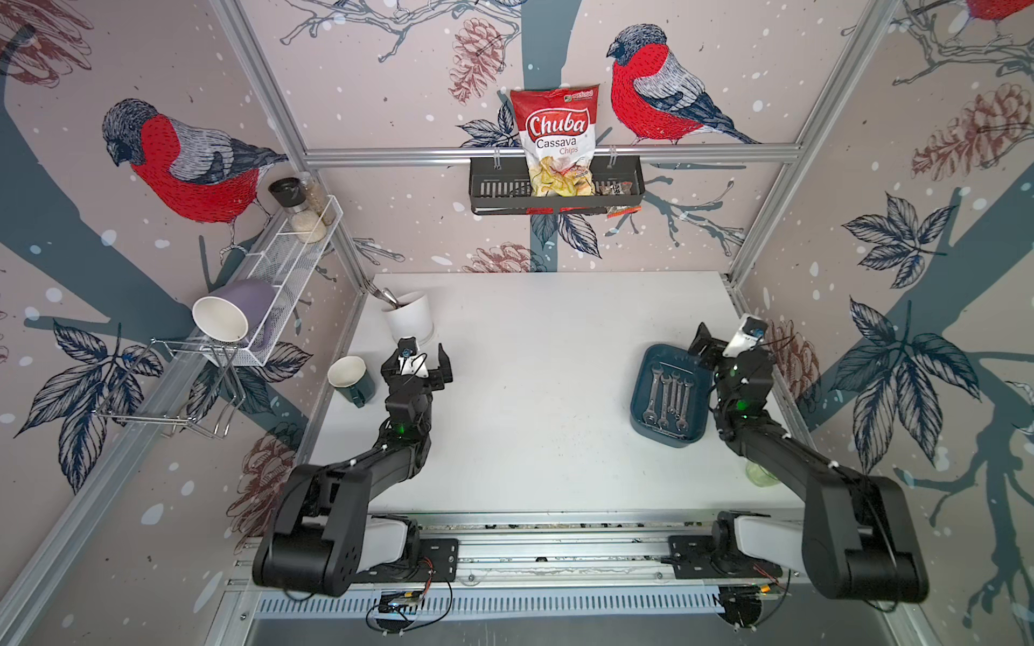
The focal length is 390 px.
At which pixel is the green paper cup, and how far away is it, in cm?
(348, 374), 93.4 cm
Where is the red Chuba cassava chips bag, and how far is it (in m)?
(557, 126), 0.815 m
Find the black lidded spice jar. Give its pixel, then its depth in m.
(289, 191), 0.798 m
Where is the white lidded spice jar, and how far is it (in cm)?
(308, 226), 84.3 cm
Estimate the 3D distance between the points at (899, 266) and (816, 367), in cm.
30.6
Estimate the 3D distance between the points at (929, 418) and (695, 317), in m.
0.535
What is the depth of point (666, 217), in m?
1.152
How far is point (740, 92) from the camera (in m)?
0.868
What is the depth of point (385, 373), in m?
0.797
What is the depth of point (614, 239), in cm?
120.0
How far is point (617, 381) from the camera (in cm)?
99.7
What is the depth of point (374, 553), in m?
0.555
